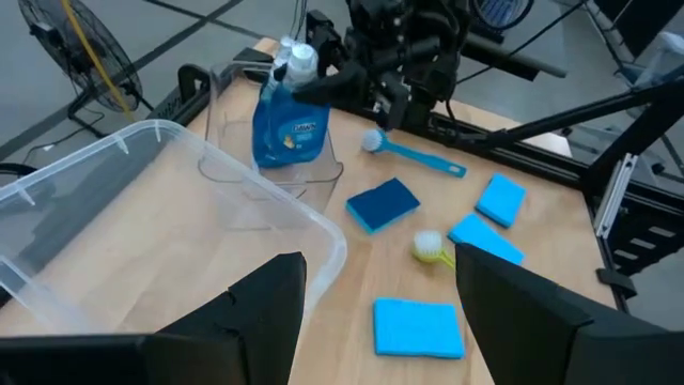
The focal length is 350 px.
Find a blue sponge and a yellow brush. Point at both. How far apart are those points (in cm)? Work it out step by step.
Blue sponge: pixel (417, 325), depth ≈ 40.9 cm
Yellow brush: pixel (429, 251), depth ≈ 47.1 cm
Gap across the image ≈ 8.3 cm
Depth gap = 47.1 - 40.9 = 6.2 cm
Total distance = √(gap across the image² + depth gap²) = √(8.3² + 6.2²) = 10.4 cm
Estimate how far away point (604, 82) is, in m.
3.102
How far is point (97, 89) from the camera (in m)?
1.529
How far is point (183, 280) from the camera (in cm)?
40.3
